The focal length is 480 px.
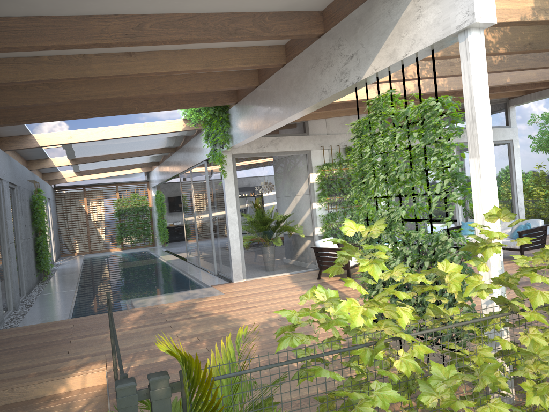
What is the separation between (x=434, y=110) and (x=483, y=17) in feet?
2.55

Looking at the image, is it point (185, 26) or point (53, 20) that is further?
point (185, 26)

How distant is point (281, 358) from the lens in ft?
15.9

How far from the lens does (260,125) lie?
7435 mm

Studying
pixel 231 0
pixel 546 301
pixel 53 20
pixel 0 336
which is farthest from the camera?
pixel 0 336

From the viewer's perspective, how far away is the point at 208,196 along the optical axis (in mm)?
11274

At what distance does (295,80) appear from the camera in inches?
240

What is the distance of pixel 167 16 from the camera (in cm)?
470

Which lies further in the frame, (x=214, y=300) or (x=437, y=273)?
(x=214, y=300)

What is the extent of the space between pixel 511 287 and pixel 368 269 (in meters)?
1.04

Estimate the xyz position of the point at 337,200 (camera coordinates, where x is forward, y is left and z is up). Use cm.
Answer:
(1058, -140, 13)

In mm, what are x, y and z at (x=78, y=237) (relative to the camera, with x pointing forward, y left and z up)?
(21693, 8965, -1431)

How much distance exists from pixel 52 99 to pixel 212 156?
376 cm

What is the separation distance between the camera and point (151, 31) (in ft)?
15.2

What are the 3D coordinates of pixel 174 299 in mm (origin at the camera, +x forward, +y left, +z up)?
(8596, 1808, -1691)

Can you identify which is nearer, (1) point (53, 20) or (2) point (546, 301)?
(2) point (546, 301)

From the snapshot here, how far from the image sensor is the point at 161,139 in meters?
13.1

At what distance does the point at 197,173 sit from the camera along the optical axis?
40.0 feet

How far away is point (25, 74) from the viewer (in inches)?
207

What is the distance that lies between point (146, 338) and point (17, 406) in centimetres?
168

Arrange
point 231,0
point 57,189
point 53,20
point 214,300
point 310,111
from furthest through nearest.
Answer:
point 57,189 > point 214,300 > point 310,111 > point 231,0 > point 53,20

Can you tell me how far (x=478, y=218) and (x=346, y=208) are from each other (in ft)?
23.4

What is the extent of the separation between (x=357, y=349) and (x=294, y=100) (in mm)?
4318
